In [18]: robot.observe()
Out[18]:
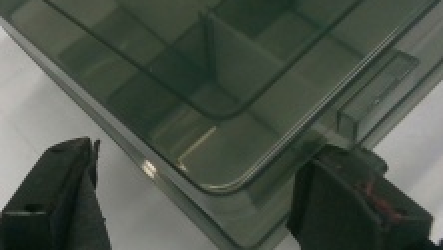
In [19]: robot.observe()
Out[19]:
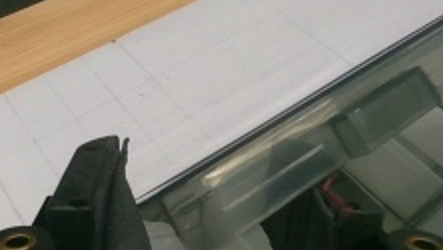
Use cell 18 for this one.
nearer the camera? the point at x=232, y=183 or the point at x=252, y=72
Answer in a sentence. Of the point at x=252, y=72 and the point at x=232, y=183, the one nearer the lens is the point at x=232, y=183.
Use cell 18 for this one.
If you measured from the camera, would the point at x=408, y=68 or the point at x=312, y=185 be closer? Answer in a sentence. Between the point at x=408, y=68 and the point at x=312, y=185, the one more in the foreground is the point at x=312, y=185.
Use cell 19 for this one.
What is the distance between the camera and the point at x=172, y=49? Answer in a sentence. The camera sees the point at x=172, y=49 at a depth of 319 millimeters.
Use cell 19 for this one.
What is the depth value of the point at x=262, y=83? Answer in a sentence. The camera is separated from the point at x=262, y=83 by 306 millimeters.
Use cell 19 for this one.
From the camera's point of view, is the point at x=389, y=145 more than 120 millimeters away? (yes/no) yes
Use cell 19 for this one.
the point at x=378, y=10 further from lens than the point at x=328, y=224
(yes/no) yes
